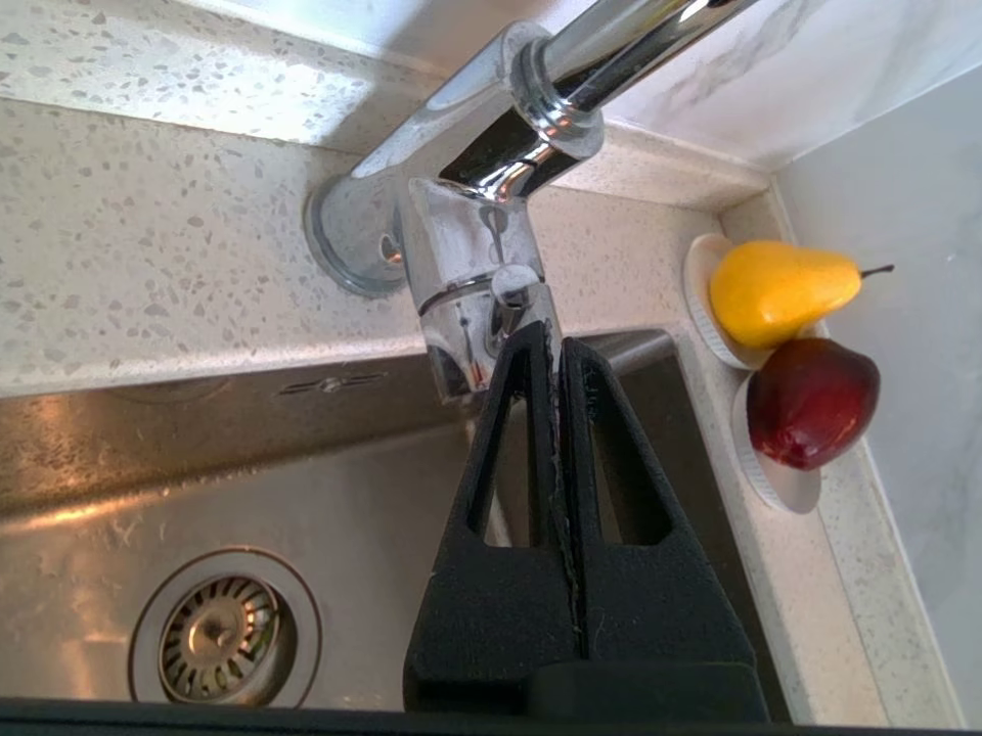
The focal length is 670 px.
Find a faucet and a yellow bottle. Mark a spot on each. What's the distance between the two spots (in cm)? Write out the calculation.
Faucet: at (415, 221), depth ≈ 21.6 cm
Yellow bottle: at (779, 284), depth ≈ 42.8 cm
Offset in the image plane ≈ 21.3 cm
Depth offset = 42.8 - 21.6 = 21.2 cm
Distance = √(offset in the image plane² + depth offset²) = √(21.3² + 21.2²) = 30.1 cm
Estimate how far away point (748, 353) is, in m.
0.451
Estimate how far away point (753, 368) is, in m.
0.447
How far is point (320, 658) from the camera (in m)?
0.413
